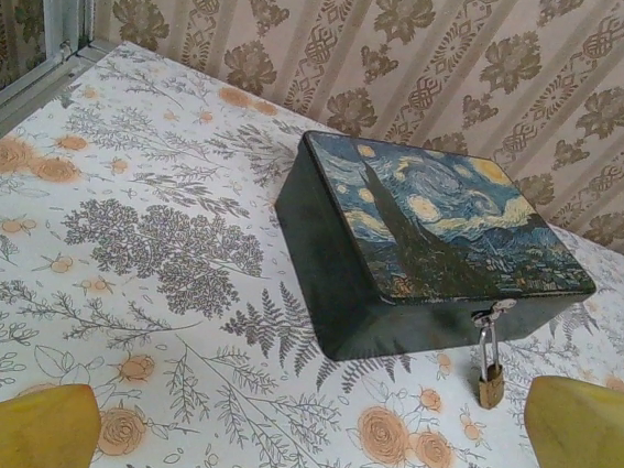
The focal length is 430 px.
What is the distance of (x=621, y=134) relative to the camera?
0.55m

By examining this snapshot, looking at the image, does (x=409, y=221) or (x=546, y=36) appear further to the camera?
(x=546, y=36)

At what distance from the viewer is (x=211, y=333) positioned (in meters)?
0.30

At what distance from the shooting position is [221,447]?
255mm

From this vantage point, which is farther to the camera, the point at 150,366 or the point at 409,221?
the point at 409,221

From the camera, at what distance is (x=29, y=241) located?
29.7cm

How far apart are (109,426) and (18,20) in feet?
1.45

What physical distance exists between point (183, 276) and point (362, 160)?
0.18 metres

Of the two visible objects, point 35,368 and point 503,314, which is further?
point 503,314

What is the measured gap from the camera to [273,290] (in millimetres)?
352

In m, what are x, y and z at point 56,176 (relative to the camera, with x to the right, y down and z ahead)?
(-0.209, -0.047, 0.345)

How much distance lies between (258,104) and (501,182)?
301 millimetres

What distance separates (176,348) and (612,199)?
623 millimetres

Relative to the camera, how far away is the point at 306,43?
1.708 feet

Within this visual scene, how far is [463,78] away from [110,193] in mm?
421

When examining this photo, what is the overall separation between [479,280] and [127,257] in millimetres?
265

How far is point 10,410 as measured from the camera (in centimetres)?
7.7

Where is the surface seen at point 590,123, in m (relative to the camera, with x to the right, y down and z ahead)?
(0.350, -0.138, 0.544)

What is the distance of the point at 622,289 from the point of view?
22.80 inches

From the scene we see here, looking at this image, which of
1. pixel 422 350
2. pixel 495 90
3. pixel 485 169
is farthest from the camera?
pixel 495 90

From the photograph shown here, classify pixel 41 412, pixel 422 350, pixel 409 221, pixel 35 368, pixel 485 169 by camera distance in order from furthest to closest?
pixel 485 169, pixel 422 350, pixel 409 221, pixel 35 368, pixel 41 412

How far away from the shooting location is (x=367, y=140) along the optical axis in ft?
1.31

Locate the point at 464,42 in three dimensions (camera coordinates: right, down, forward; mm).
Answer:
(176, -220, 499)
